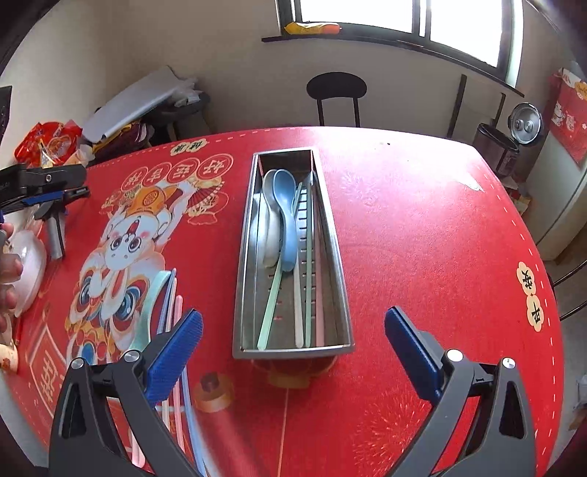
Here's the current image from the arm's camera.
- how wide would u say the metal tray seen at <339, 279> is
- Around 97 millimetres.
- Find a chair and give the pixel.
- <337, 91>
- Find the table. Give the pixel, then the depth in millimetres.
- <422, 238>, 260 millimetres
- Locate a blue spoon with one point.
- <285, 205>
